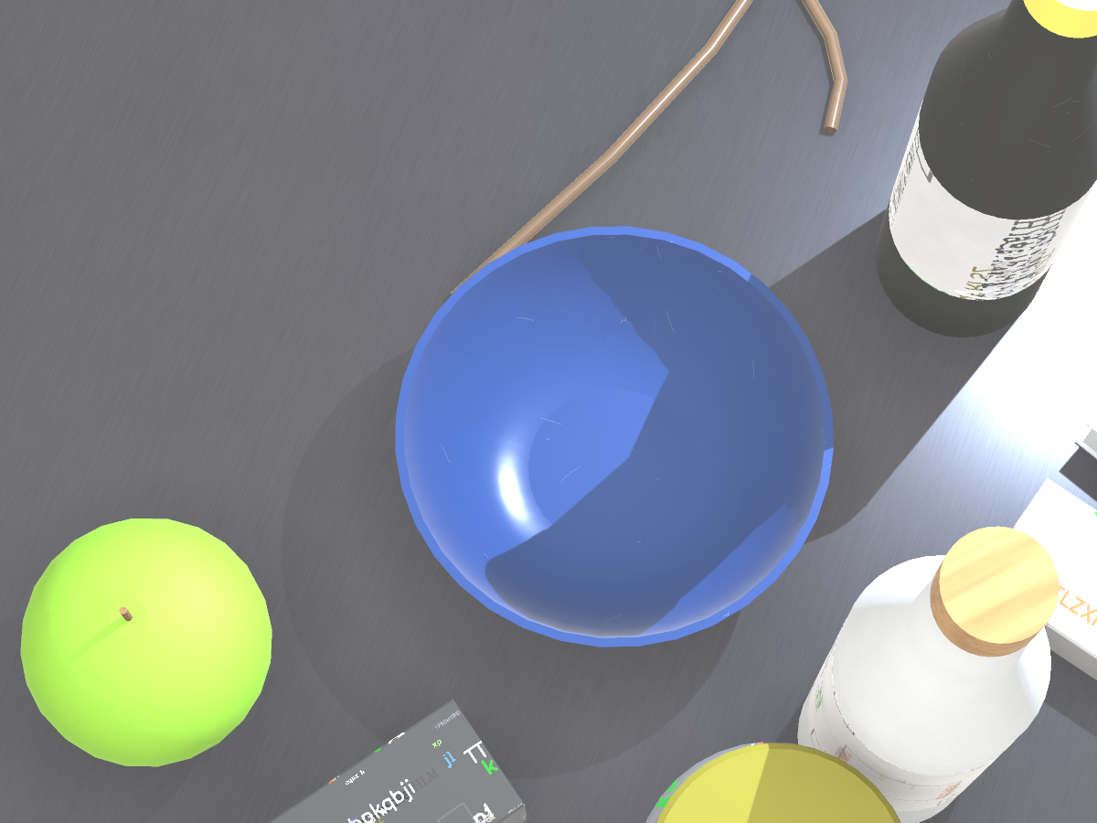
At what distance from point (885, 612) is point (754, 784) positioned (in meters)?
0.073

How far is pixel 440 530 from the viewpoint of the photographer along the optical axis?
84.0 centimetres

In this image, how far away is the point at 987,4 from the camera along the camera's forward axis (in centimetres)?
93.4

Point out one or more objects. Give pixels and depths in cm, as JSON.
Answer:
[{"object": "bowl", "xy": [614, 436], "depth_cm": 88.2}]

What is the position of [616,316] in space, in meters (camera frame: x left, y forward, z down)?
(-0.024, 0.883, -0.033)

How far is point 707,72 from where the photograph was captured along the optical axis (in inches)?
36.47

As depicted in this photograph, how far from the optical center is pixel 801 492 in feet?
2.770

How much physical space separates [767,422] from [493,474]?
3.78 inches

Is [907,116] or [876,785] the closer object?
[876,785]

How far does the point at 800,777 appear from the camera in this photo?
0.741m

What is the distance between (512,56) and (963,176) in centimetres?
21.8

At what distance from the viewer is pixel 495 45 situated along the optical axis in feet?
3.051

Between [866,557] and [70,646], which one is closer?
[70,646]

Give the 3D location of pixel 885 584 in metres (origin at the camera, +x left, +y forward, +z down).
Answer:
(-0.095, 0.718, 0.049)

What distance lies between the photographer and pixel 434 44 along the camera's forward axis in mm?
930

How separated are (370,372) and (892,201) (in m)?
0.191

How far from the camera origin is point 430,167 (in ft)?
3.006

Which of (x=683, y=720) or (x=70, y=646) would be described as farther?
(x=683, y=720)
